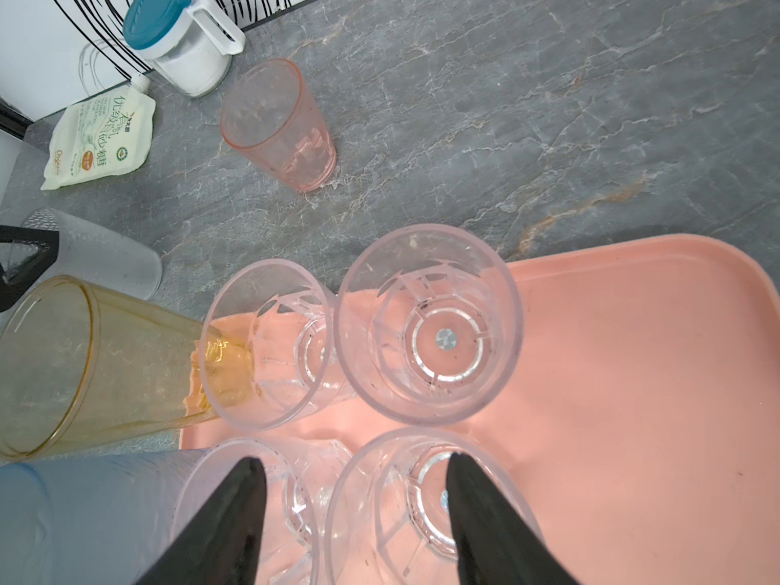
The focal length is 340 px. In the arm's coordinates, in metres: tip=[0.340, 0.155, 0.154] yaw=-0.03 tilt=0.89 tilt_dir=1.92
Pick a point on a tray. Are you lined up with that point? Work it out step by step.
Tray: at (659, 432)
Where the gripper would land, going straight down: (442, 434)
Error right in the picture: about 0.111 m
Error up in the picture: about 0.003 m
Picture right, in the arm's axes = (cos(yaw), sin(yaw)) = (cos(-0.03), sin(-0.03)) = (1.000, -0.030)
Picture up, in the arm's axes = (-sin(yaw), cos(yaw)) = (0.030, 1.000)
Move = error right * picture right + error up * picture up = 0.111 * (1.000, -0.030) + 0.003 * (0.030, 1.000) = (0.111, 0.000) m
New position = tip + move = (0.340, 0.155) + (0.111, 0.000) = (0.451, 0.155) m
Length of the move = sqrt(0.111^2 + 0.000^2) = 0.111 m
Lined up (within 0.02 m)? 0.111 >= 0.02, so no
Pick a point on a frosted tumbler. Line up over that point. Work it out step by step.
Frosted tumbler: at (427, 314)
Where the gripper would land, going straight down: (442, 434)
Error right in the picture: about -0.003 m
Error up in the picture: about 0.072 m
Picture right, in the arm's axes = (cos(yaw), sin(yaw)) = (cos(-0.03), sin(-0.03)) = (1.000, -0.030)
Picture up, in the arm's axes = (-sin(yaw), cos(yaw)) = (0.030, 1.000)
Move = error right * picture right + error up * picture up = -0.003 * (1.000, -0.030) + 0.072 * (0.030, 1.000) = (-0.001, 0.072) m
New position = tip + move = (0.340, 0.155) + (-0.001, 0.072) = (0.339, 0.227) m
Length of the move = sqrt((-0.001)^2 + 0.072^2) = 0.072 m
Lined up before the move (within 0.02 m)? 0.072 >= 0.02, so no
